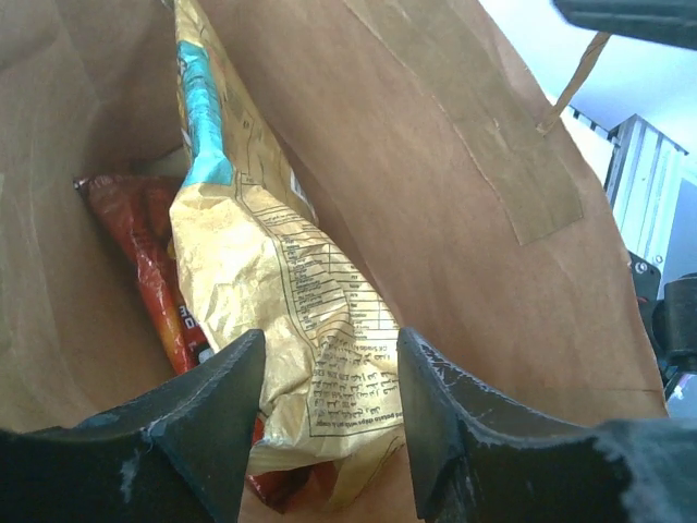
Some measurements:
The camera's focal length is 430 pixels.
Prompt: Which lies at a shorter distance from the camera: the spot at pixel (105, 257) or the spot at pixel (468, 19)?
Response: spot at pixel (468, 19)

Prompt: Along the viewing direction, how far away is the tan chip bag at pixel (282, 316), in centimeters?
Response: 15.2

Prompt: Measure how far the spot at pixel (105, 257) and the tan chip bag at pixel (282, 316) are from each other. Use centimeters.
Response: 15.2

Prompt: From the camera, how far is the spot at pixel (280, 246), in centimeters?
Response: 15.4

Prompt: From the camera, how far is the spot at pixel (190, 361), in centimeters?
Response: 24.8

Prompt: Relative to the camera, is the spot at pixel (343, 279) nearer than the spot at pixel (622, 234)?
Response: yes

